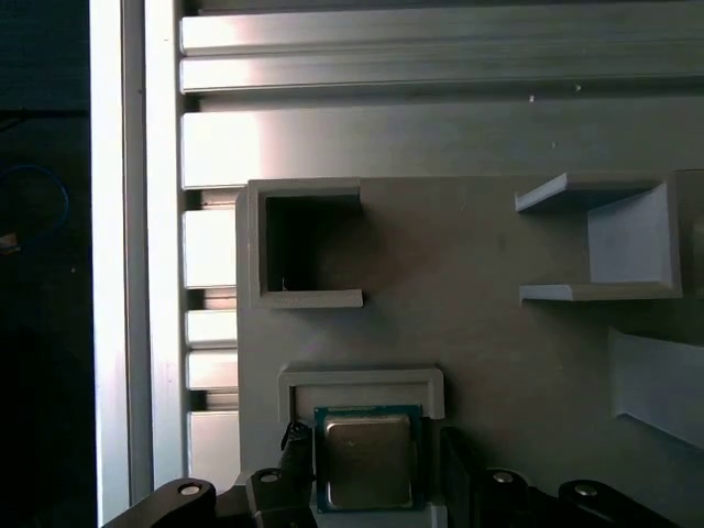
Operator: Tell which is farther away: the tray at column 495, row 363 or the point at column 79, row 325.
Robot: the point at column 79, row 325
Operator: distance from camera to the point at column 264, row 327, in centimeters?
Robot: 16.6 cm
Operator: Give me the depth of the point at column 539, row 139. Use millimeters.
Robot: 174 mm
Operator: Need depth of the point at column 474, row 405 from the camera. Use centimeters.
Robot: 16.4 cm
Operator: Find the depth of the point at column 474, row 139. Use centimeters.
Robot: 17.4 cm
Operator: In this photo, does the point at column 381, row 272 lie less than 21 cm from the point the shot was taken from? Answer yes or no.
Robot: yes
